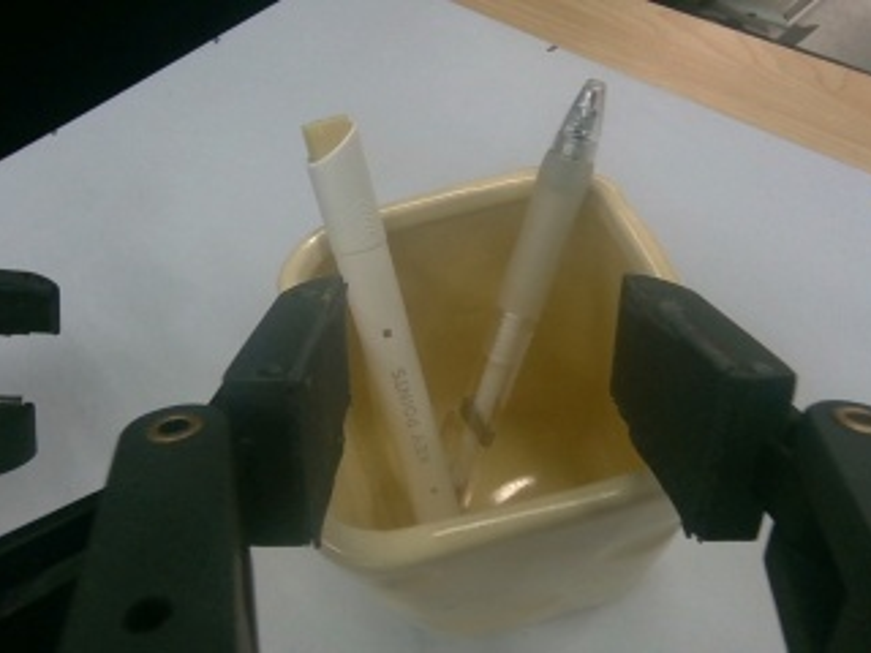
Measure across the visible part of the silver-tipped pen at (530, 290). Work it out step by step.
True size ≈ 1.1 cm
Opposite edges: (502, 280), (546, 296)
Apparent size = √((546 - 502)² + (296 - 280)²) = 47 px
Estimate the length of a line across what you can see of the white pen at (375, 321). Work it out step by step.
True size ≈ 1.2 cm
Opposite edges: (357, 326), (406, 313)
Apparent size = √((406 - 357)² + (326 - 313)²) = 51 px
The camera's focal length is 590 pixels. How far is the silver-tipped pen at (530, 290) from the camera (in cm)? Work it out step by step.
Depth = focal length · true size / apparent size = 590 · 1.1 / 47 = 13.8 cm
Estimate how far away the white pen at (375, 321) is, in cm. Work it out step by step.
Depth = focal length · true size / apparent size = 590 · 1.2 / 51 = 13.9 cm
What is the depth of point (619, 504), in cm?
8.4
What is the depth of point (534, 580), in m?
0.130
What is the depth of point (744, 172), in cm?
28.0
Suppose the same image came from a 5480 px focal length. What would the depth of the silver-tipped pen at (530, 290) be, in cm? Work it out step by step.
Depth = focal length · true size / apparent size = 5480 · 1.1 / 47 = 128.3 cm
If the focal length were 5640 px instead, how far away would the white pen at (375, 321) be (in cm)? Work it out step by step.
Depth = focal length · true size / apparent size = 5640 · 1.2 / 51 = 132.7 cm
